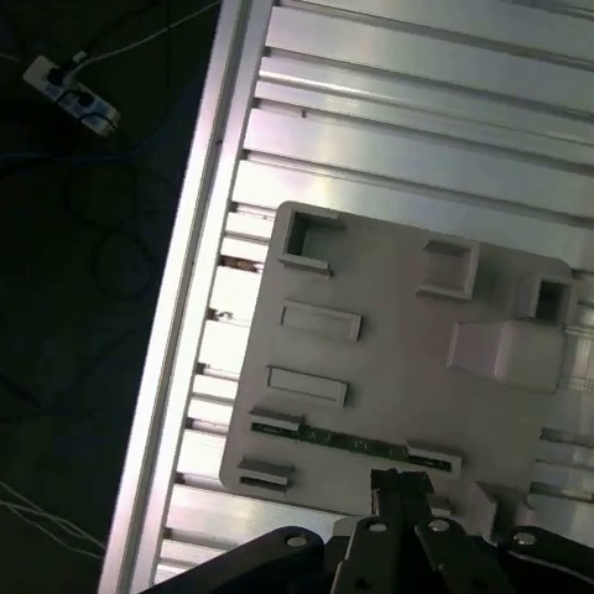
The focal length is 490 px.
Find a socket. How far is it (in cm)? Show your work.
Pixel: (74, 98)
Edge pixels: (31, 65), (114, 128)
Span in pixels = √((114 − 31)² + (128 − 65)²) = 104 px
Physical span ≈ 23.5 cm
Depth = focal length × physical span ÷ span in pixels = 490 × 23.5 ÷ 104 = 110.7 cm
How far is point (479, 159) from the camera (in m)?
0.361
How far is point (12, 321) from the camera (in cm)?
114.9
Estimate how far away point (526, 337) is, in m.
0.212
